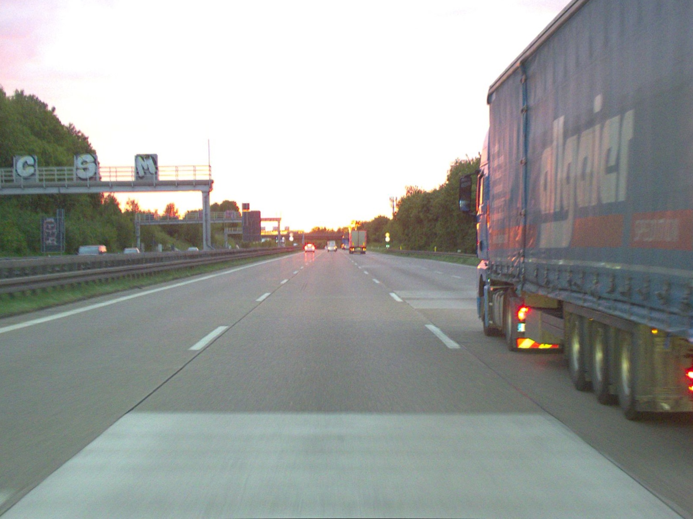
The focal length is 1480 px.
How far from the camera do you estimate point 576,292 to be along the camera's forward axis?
1595 cm

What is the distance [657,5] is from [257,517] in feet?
19.4

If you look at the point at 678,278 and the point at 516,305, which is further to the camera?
the point at 516,305

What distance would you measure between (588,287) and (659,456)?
15.1 ft

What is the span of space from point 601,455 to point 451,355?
367 inches

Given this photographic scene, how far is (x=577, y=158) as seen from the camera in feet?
52.7

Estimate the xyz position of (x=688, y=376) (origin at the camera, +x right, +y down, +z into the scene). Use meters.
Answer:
(2.54, 0.87, 11.04)

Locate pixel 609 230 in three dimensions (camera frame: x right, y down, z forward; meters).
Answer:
(2.45, -0.27, 13.82)

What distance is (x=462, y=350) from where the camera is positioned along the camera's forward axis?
20808 mm

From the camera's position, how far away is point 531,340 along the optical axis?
20112 millimetres

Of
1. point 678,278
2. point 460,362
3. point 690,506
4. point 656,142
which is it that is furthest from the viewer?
point 460,362

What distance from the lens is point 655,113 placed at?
1188cm

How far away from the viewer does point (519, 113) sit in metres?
21.2

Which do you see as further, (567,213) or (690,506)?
(567,213)

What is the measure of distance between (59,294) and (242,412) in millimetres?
24953

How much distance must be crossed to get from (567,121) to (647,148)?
4552 millimetres

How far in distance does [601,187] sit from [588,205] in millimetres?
748

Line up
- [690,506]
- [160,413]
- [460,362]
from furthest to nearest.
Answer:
[460,362] → [160,413] → [690,506]

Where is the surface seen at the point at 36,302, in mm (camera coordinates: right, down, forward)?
(-6706, 938, 32061)

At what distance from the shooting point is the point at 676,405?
36.9ft

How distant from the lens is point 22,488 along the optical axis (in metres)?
8.96

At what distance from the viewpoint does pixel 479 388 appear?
1541 centimetres
